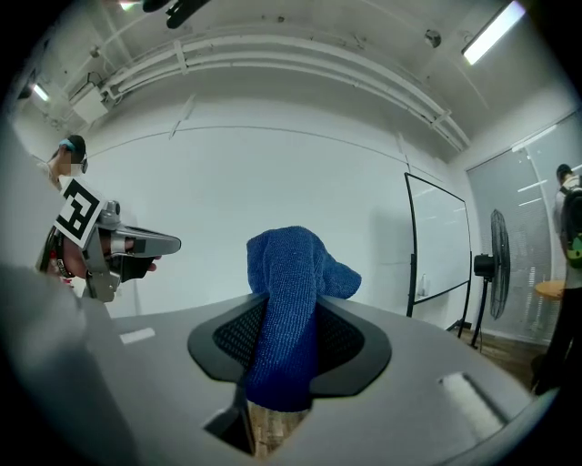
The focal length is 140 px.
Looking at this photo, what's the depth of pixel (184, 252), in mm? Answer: 785mm, roughly.
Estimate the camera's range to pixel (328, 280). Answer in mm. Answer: About 116mm from the camera.
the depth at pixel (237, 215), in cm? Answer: That's 87.5cm.
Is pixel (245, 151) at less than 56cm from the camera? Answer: No
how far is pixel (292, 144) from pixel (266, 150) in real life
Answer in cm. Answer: Close to 21.6cm.
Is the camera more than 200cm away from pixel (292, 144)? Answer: No
